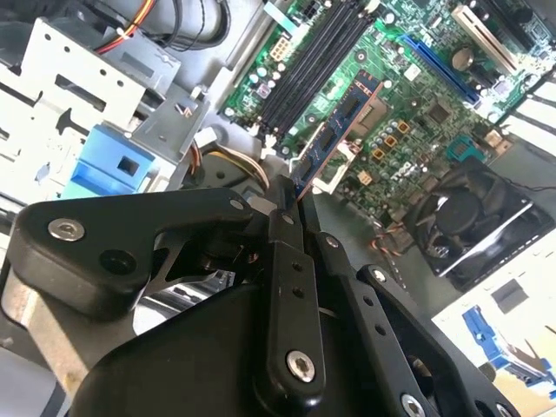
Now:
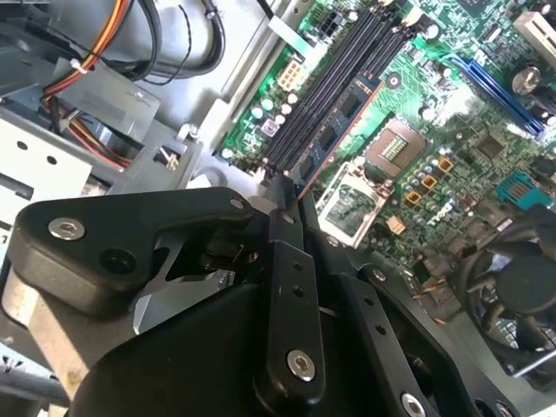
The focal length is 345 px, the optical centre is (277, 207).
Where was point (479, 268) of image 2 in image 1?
[427, 209]
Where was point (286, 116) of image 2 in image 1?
[276, 82]
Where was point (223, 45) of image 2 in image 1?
[229, 24]
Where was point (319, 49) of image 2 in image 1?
[302, 29]
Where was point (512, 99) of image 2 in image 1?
[453, 74]
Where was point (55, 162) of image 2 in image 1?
[122, 85]
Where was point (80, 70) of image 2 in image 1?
[123, 36]
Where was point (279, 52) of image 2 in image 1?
[272, 31]
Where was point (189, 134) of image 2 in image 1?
[201, 92]
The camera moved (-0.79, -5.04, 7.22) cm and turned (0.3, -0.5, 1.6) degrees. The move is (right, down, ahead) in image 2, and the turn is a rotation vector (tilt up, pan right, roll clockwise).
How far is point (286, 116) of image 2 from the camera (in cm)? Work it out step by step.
Match in image 1: (276, 82)
Lens distortion: small
Without the rotation = (276, 82) rotated by (-0.3, 0.5, -1.6) degrees = (276, 84)
Shift in y = 84 - 116 = -32 px
Pixels from centre = 84 - 207 = -123 px
Depth = (focal length * move down - pixels from centre * move ahead) / shift = (345 * (-5.04) - (-123) * 7.22) / (-32) = (-1738.8 - (-888.06)) / (-32) = -850.74 / (-32) = 26.6 cm
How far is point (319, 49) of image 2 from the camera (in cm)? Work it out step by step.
Match in image 1: (302, 29)
Lens distortion: small
Without the rotation = (302, 29) rotated by (-0.3, 0.5, -1.6) degrees = (300, 31)
Shift in x = 300 - 319 = -19 px
Pixels from centre = 300 - 277 = 23 px
Depth = (focal length * move right - pixels from centre * move ahead) / shift = (345 * (-0.79) - 23 * 7.22) / (-19) = (-272.55 - 166.06) / (-19) = -438.61 / (-19) = 23.1 cm
